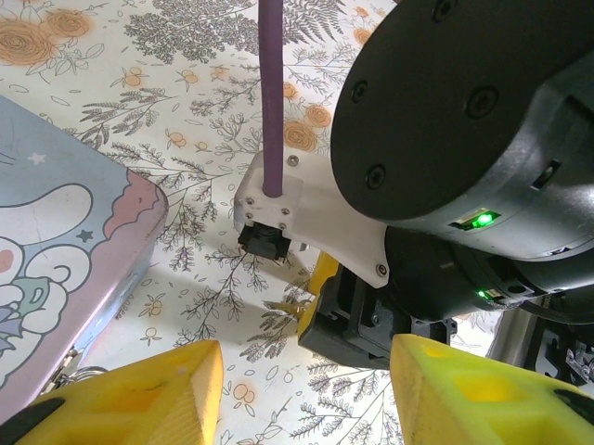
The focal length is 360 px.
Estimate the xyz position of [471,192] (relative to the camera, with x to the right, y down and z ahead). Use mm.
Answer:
(32, -6, 67)

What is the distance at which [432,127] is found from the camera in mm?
75

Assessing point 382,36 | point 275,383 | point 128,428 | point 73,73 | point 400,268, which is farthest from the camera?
point 73,73

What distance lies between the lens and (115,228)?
15.7 cm

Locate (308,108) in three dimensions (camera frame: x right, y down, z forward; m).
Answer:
(0.008, -0.112, 0.354)

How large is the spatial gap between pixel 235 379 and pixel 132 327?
0.225 feet

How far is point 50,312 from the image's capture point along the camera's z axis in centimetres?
13.4

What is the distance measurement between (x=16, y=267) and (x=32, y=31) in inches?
8.94

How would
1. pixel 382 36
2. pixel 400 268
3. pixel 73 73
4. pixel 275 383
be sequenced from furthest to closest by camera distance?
pixel 73 73 → pixel 275 383 → pixel 400 268 → pixel 382 36

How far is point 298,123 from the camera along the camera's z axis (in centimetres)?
34.0

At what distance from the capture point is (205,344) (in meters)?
0.087

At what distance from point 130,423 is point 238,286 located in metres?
0.190

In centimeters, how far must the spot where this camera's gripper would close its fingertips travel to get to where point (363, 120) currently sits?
6.3

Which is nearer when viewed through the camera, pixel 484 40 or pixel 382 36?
pixel 484 40

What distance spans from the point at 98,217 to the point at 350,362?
0.152 m

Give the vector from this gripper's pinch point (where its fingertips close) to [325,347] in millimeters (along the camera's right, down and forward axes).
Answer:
(12, 33, 102)

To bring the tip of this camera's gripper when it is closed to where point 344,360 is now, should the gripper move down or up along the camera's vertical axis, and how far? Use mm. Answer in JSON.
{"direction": "down", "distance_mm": 45}

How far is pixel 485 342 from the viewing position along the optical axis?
31.5 centimetres

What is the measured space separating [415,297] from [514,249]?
0.248ft

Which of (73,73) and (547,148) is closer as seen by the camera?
(547,148)

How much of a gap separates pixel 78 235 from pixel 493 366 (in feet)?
0.508

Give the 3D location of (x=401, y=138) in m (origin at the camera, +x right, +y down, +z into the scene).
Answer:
(0.023, -0.019, 0.082)

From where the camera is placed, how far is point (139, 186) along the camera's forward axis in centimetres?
17.1

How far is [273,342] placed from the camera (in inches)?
9.45

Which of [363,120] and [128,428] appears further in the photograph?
[363,120]

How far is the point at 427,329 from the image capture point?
7.04 inches

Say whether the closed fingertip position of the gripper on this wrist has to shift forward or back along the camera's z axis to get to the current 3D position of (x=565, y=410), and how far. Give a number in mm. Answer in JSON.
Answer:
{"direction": "back", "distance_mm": 36}
